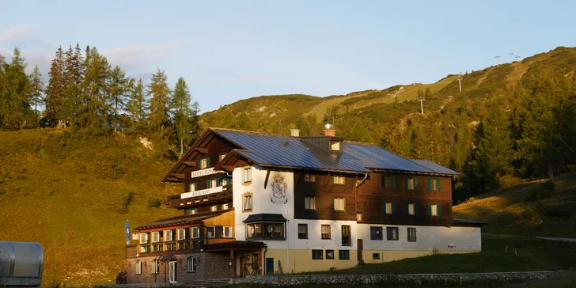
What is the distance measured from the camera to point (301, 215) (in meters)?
58.8

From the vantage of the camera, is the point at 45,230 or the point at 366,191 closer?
the point at 366,191

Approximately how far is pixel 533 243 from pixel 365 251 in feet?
56.2

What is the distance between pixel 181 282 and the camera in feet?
186

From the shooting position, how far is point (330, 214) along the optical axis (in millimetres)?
60812

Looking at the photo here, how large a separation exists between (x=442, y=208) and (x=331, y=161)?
14.1 meters

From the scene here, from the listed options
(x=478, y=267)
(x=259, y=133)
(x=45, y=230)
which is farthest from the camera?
(x=45, y=230)

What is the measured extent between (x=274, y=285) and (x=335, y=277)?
4.31 metres

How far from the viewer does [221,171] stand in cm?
6303

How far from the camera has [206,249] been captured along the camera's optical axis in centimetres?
5572

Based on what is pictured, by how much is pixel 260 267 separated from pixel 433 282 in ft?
47.9

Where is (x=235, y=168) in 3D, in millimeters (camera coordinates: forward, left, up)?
(60000, 4619, -2119)

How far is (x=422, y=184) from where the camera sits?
224 ft

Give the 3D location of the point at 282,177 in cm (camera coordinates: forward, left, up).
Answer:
(5800, 44, -285)

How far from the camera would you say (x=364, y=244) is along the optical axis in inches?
2480

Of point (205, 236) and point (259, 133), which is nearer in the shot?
point (205, 236)

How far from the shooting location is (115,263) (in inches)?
2884

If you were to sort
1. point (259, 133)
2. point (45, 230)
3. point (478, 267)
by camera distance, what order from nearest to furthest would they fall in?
point (478, 267)
point (259, 133)
point (45, 230)

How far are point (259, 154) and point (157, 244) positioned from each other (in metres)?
12.9

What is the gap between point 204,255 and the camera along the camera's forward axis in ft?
183

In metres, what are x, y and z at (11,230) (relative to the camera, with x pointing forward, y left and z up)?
(79.00, 31.97, -10.01)

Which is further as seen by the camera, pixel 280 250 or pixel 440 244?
pixel 440 244

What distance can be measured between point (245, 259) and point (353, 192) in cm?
1218
